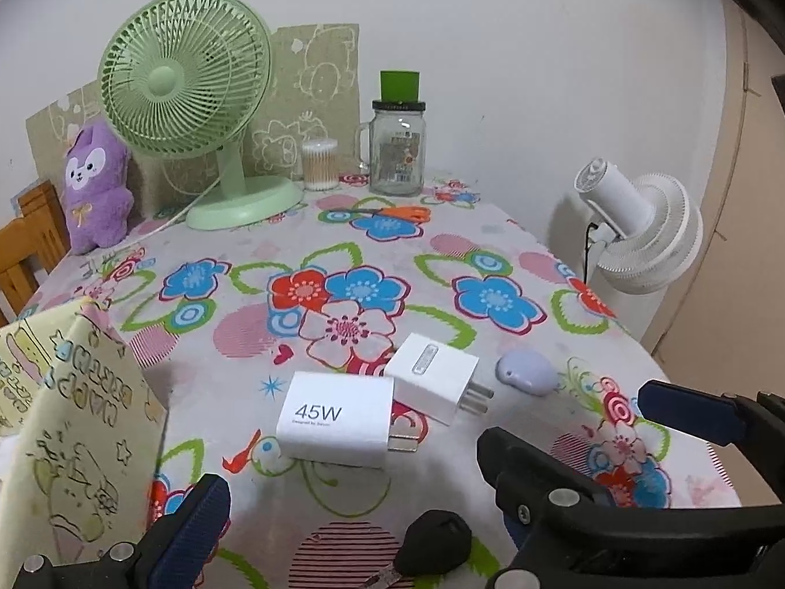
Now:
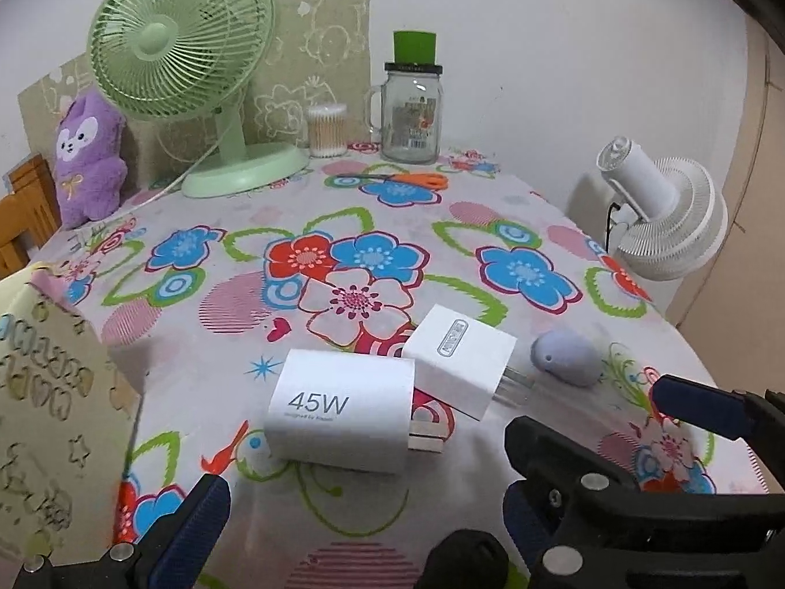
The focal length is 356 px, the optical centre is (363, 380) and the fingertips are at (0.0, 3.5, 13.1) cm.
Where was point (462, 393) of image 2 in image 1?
[433, 404]
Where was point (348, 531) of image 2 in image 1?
[343, 513]
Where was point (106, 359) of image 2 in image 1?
[141, 379]
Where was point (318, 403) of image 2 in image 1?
[318, 413]
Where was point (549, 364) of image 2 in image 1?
[510, 378]
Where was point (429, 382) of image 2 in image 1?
[406, 396]
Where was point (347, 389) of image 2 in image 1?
[341, 401]
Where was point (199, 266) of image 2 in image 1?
[210, 297]
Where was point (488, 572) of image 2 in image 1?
[455, 544]
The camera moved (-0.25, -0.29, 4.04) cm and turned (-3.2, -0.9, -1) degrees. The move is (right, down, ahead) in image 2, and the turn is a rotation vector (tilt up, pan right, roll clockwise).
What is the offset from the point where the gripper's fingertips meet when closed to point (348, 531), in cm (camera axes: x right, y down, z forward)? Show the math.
Same point in image 1: (343, 513)
Lens distortion: small
With the camera's turn undone = (343, 513) rotated by (3.2, 0.9, 1) degrees = (347, 490)
Disparity in y = 490 - 531 = -41 px
Pixels from centre = 490 - 380 = 110 px
Depth = (focal length * move down - pixels from centre * move ahead) / disparity = (356 * (-0.29) - 110 * 4.04) / (-41) = (-103.24 - 444.4) / (-41) = -547.64 / (-41) = 13.4 cm
Right of the camera: about -0.6 cm
Down from the camera: about 6.0 cm
Offset = (right, down, depth) - fingertips = (-0.6, 6.0, 13.4) - (0.0, 3.5, 13.1) = (-0.6, 2.5, 0.3) cm
Would the fingertips close on that exact spot? no
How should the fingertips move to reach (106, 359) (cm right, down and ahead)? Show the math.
Same point in image 1: (141, 379)
Lens distortion: too large to triangulate
Estimated depth: about 13.6 cm
Right of the camera: about -12.2 cm
Down from the camera: about -1.0 cm
Offset = (right, down, depth) - fingertips = (-12.2, -1.0, 13.6) - (0.0, 3.5, 13.1) = (-12.2, -4.5, 0.5) cm
Would the fingertips close on that exact spot? no
